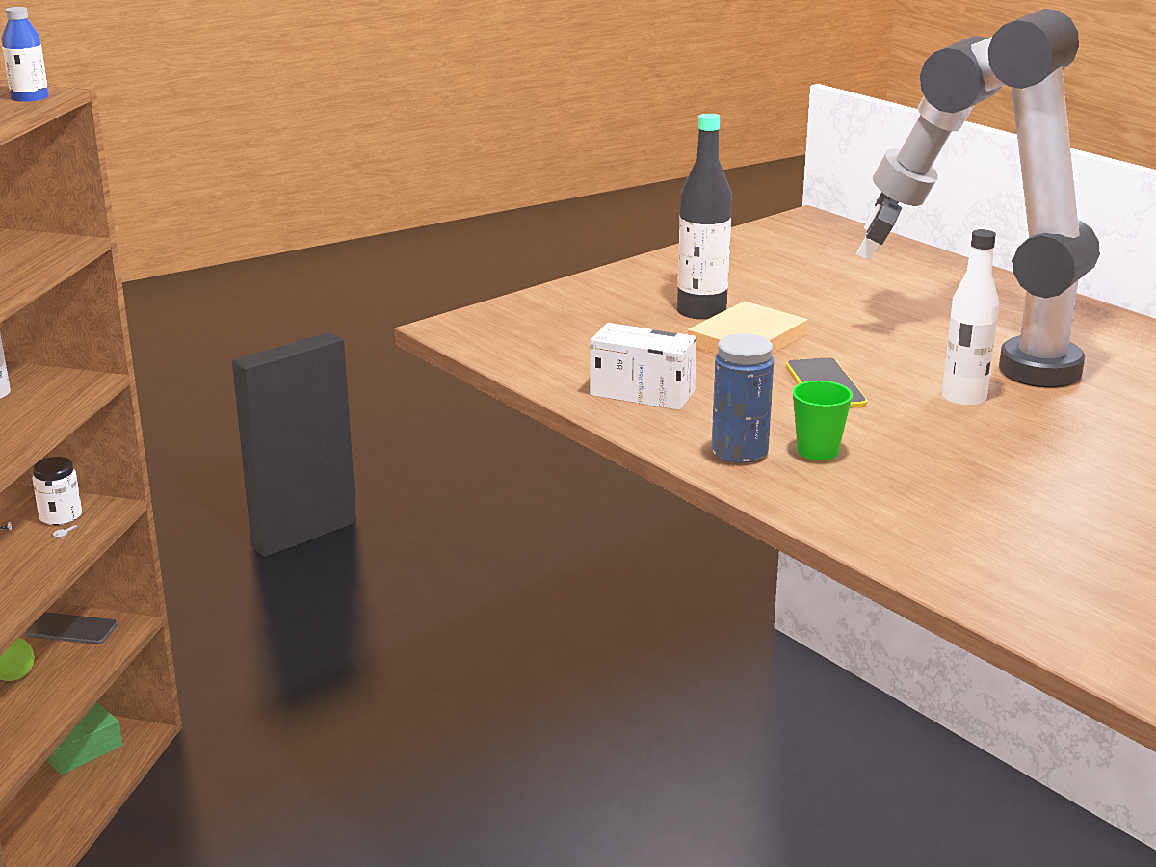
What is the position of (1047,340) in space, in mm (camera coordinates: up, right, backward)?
(127, 641, -2164)

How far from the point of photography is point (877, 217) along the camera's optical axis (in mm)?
2235

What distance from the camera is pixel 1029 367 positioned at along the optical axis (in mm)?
2165

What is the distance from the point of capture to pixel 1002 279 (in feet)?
8.340

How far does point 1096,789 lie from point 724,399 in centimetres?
127.5

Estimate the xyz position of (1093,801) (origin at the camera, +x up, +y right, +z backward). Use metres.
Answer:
(-0.641, 0.899, -2.766)

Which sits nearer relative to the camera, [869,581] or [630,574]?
[869,581]

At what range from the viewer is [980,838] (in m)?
2.717

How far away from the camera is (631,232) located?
551.2 centimetres

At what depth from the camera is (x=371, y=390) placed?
4342 millimetres

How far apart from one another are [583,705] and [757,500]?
1.268 meters

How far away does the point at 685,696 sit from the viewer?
10.118 ft

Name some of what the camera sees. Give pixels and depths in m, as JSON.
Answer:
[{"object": "box", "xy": [751, 323], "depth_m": 2.312}, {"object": "cup", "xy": [820, 417], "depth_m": 1.943}]

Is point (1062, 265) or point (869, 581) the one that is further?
point (1062, 265)

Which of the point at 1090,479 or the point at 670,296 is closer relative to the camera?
the point at 1090,479

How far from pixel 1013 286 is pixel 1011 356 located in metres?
0.366

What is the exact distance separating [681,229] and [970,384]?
50.1cm

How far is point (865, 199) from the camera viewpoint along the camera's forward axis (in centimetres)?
277.1
